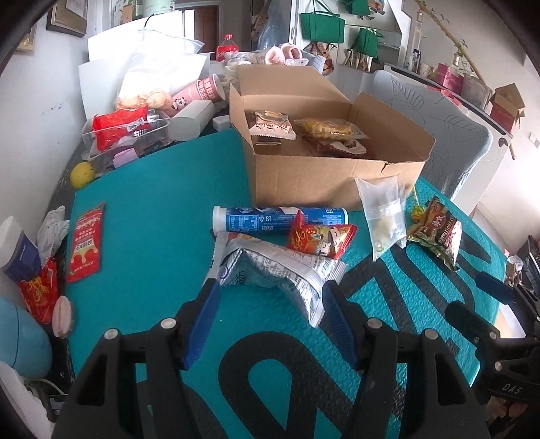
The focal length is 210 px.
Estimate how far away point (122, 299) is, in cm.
16.7
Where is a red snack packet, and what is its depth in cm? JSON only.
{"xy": [329, 241], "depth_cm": 18.4}
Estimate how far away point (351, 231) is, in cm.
19.4
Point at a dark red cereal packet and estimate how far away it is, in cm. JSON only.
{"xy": [437, 230], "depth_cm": 19.0}
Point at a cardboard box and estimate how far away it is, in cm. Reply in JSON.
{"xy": [289, 173], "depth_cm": 19.4}
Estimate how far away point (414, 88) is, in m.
0.430
